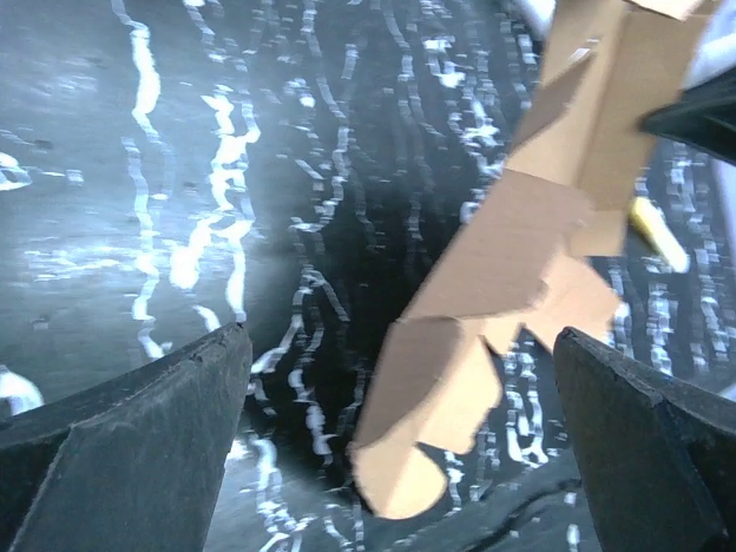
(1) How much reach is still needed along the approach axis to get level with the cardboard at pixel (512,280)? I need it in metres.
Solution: 0.039
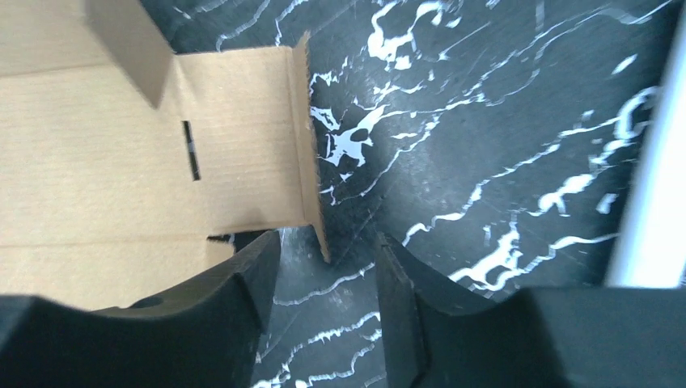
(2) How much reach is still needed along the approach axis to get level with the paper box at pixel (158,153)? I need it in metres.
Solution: 0.049
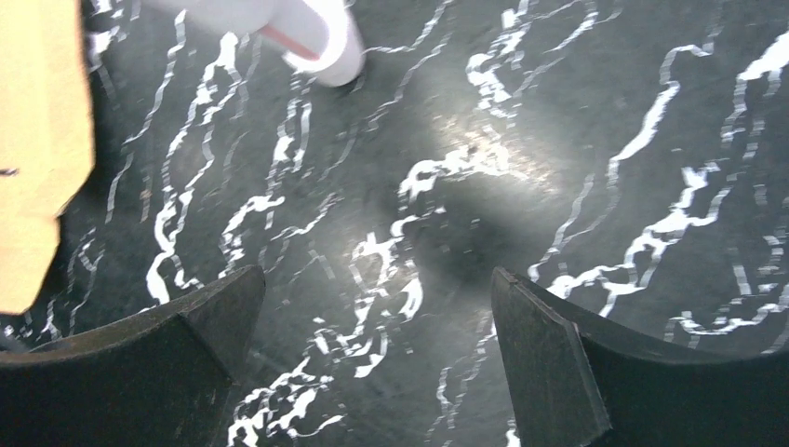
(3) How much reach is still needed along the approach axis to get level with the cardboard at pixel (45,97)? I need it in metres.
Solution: 0.174
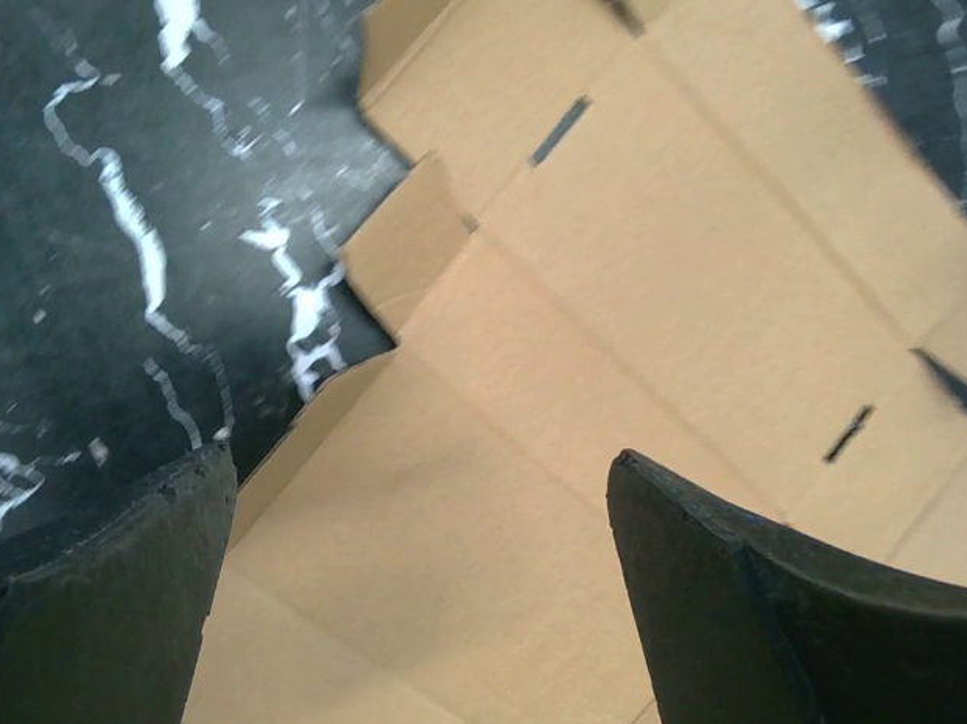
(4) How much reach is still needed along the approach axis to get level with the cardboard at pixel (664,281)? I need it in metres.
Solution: 0.107
